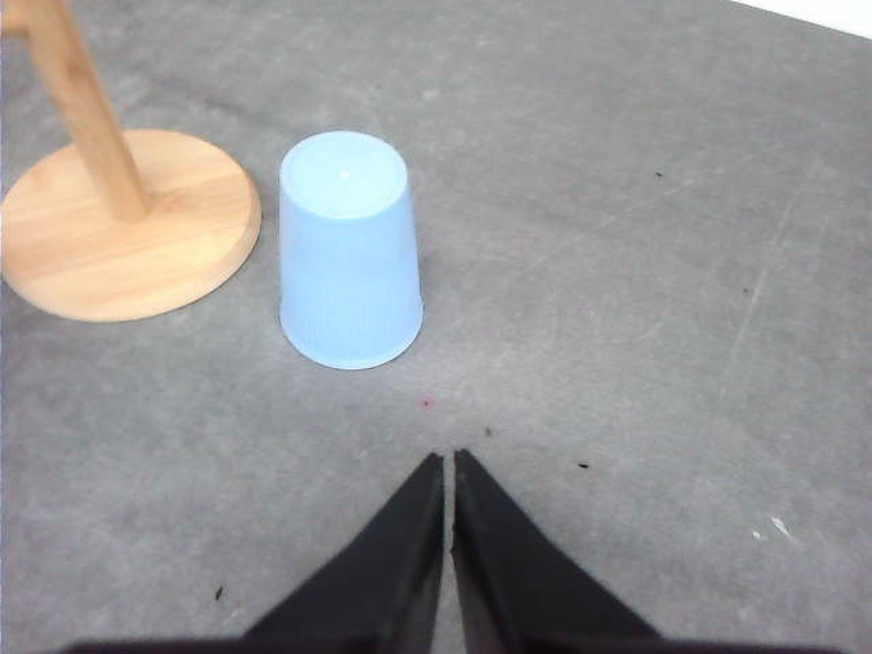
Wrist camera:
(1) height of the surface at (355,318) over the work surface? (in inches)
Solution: 1.6 in
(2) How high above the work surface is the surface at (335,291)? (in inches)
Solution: 2.4 in
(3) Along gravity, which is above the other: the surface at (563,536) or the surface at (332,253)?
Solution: The surface at (332,253)
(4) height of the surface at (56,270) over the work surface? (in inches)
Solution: 0.6 in
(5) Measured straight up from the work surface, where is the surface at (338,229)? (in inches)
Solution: 3.9 in
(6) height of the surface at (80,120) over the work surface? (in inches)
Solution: 3.5 in
